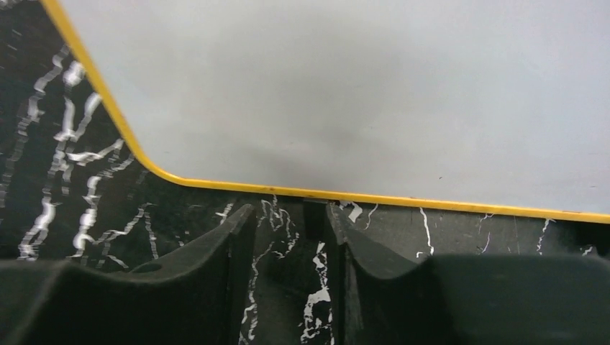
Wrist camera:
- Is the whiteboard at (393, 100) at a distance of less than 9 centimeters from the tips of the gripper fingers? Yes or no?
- Yes
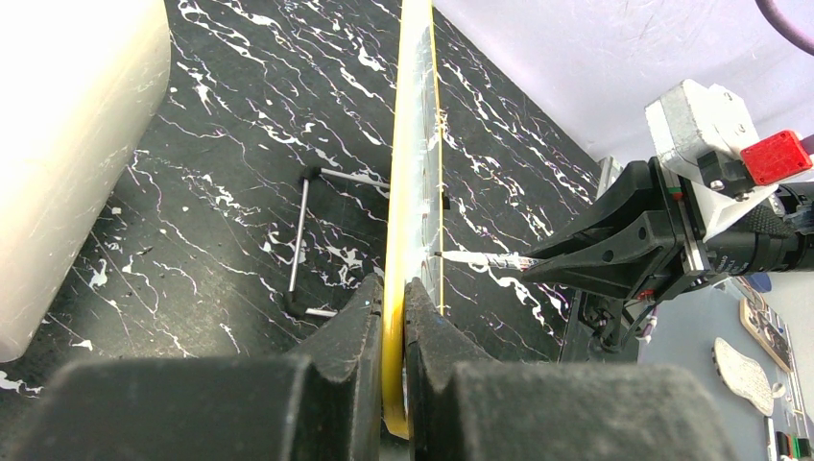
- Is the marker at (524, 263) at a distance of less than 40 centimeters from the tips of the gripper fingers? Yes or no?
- Yes
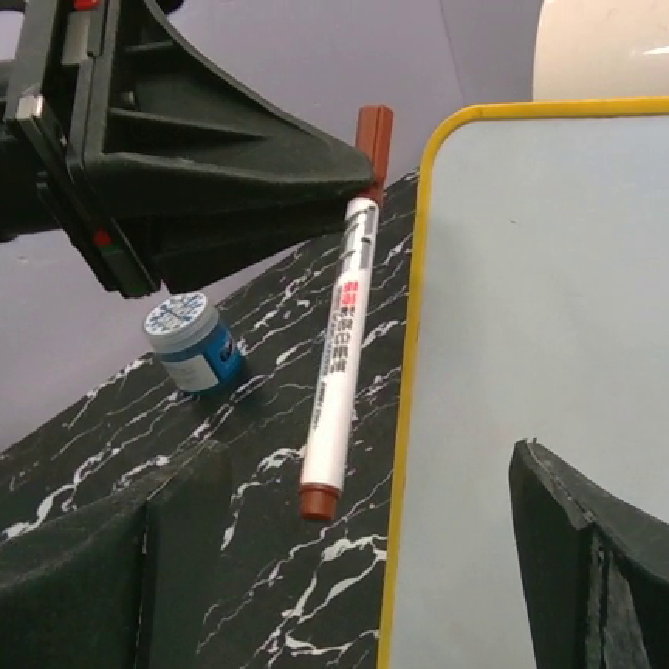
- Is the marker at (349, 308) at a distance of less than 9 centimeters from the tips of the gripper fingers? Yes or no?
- Yes
